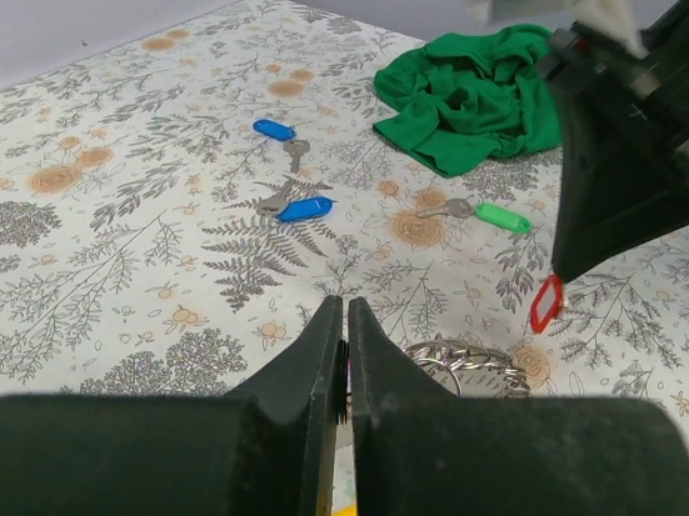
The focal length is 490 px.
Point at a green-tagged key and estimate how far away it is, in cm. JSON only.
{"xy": [487, 213], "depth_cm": 41.5}
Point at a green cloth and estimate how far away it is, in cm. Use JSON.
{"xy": [470, 98], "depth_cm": 48.2}
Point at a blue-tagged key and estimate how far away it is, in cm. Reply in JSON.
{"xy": [275, 131], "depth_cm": 48.5}
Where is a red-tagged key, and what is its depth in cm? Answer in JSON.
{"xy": [545, 307], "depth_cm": 30.6}
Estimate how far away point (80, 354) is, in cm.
29.6
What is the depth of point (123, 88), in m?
0.537
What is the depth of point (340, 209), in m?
0.412
